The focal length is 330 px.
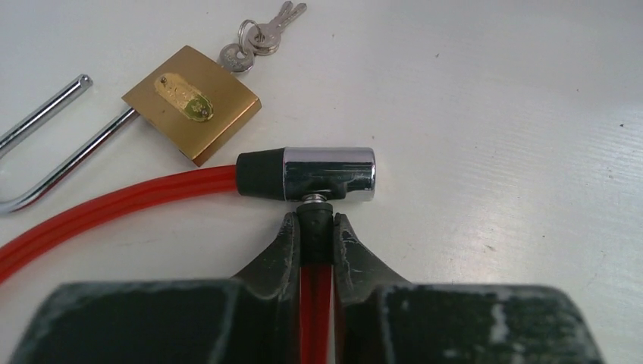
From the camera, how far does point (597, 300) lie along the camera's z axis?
5.54 inches

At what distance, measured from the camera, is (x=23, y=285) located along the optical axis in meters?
0.145

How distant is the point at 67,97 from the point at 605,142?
0.943ft

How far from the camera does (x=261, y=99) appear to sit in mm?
178

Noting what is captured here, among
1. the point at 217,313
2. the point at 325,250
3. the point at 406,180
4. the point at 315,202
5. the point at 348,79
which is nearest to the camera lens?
the point at 217,313

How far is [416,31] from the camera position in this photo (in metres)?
0.194

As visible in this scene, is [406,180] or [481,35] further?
[481,35]

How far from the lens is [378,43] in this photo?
191 millimetres

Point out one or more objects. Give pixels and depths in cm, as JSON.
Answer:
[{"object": "padlock", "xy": [193, 102], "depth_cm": 16.0}]

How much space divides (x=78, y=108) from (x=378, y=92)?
16.6 centimetres

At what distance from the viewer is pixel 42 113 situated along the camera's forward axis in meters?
0.172

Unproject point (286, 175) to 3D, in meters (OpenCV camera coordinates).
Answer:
(-0.016, -0.003, 0.139)

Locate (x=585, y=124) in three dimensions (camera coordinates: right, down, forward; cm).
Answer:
(13.9, -3.1, 17.1)

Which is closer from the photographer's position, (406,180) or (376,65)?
(406,180)

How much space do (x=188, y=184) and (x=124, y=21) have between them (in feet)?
0.413

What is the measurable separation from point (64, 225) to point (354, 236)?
0.132 m

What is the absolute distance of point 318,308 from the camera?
119 mm

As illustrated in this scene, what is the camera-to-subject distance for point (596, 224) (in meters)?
0.153
